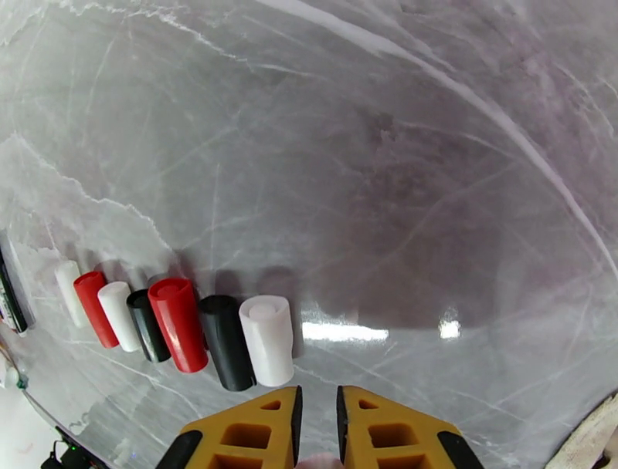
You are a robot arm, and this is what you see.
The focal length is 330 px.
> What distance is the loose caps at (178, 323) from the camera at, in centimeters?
approx. 11.0 centimeters
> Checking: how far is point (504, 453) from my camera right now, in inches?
approx. 4.7 inches
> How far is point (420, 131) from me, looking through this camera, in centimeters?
approx. 8.0 centimeters
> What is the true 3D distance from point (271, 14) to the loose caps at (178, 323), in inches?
approx. 4.3 inches
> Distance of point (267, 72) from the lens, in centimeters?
approx. 8.3 centimeters
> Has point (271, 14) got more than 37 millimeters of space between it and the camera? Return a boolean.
true
